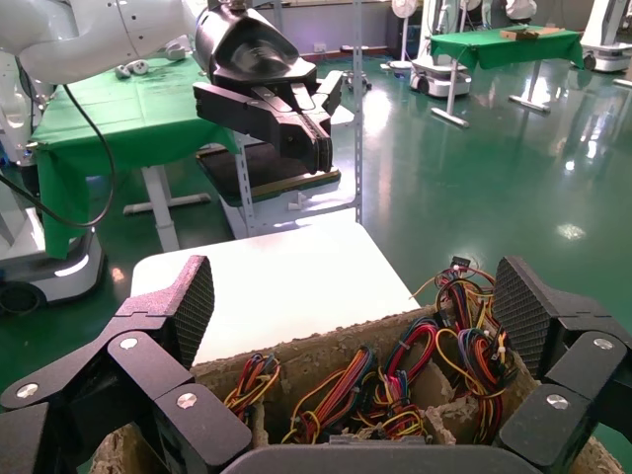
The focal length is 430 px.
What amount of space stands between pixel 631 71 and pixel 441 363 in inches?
248.49

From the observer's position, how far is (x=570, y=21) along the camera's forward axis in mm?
5522

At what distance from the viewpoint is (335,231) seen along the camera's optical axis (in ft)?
3.685

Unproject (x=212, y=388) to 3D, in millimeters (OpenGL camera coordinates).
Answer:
(-102, -151, -429)

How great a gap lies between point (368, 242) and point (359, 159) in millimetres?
741

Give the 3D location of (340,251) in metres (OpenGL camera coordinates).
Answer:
(0.059, -0.035, -1.048)

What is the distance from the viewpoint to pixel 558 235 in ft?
7.500

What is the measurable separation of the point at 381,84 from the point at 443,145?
6.256ft

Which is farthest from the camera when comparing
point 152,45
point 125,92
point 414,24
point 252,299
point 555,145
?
point 414,24

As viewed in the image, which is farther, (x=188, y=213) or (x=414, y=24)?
(x=414, y=24)

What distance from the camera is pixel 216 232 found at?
2.358 metres

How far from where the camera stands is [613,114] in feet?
12.622

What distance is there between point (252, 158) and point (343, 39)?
13.950ft

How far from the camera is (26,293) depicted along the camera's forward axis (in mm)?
1802

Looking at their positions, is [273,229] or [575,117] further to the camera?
[575,117]

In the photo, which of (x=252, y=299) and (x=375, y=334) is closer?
(x=375, y=334)

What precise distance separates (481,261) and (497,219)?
0.433 m

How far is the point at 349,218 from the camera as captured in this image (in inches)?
73.37

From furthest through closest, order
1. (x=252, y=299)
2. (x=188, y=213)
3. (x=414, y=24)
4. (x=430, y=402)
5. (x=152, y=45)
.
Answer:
(x=414, y=24) → (x=188, y=213) → (x=252, y=299) → (x=152, y=45) → (x=430, y=402)

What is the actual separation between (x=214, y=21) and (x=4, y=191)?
1873mm

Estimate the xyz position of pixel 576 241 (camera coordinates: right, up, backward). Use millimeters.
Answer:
(1376, -24, -2233)

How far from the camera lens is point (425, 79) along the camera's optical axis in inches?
181.61

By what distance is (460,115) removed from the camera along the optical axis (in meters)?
3.936
